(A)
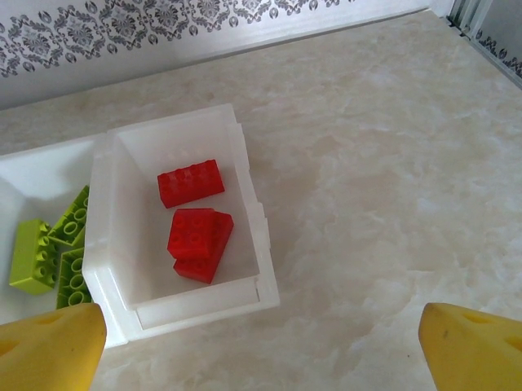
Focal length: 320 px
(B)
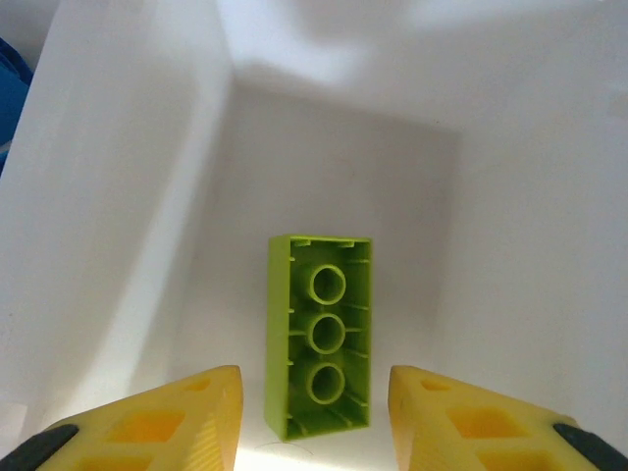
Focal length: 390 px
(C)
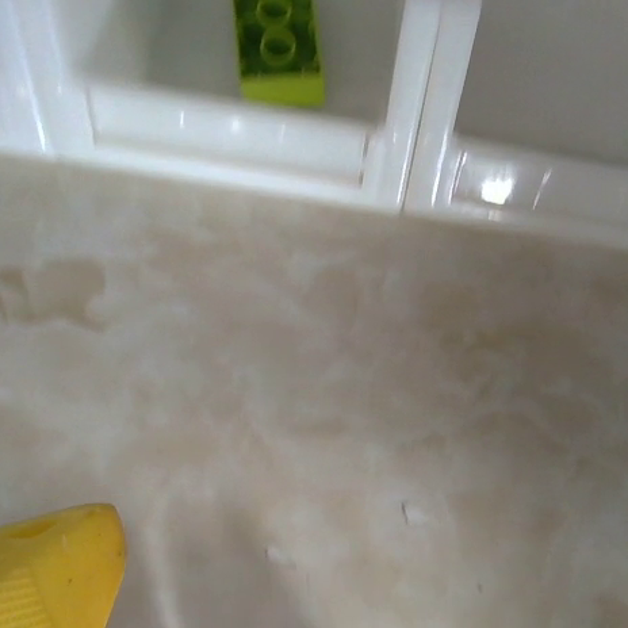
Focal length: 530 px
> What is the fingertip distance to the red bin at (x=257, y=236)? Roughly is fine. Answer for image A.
My estimate: 0.14 m.
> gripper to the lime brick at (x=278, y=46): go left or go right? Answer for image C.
left
